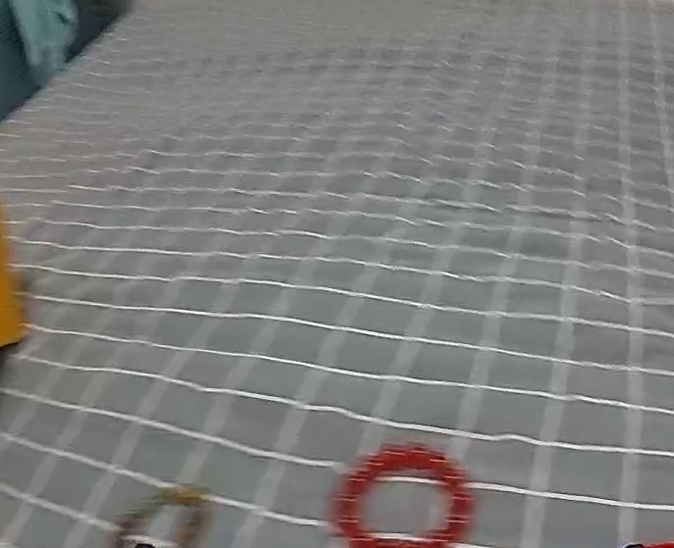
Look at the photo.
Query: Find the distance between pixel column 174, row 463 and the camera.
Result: 33.3 centimeters
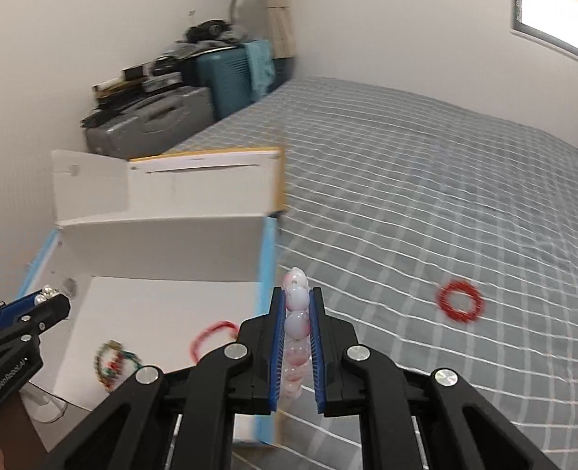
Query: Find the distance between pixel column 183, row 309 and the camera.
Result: 36.2 centimeters
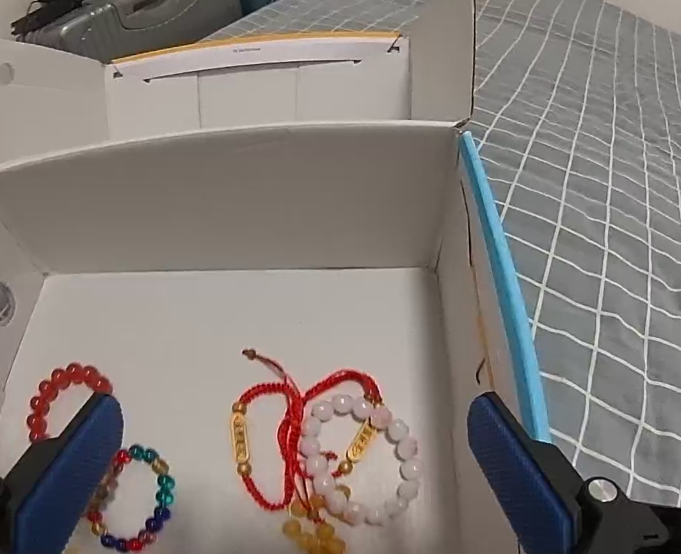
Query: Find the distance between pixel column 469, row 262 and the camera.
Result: 20.2 centimeters
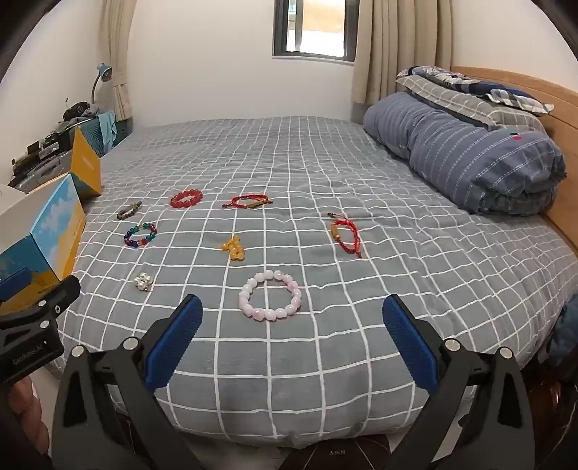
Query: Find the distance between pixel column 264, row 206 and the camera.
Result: 40.5 centimeters
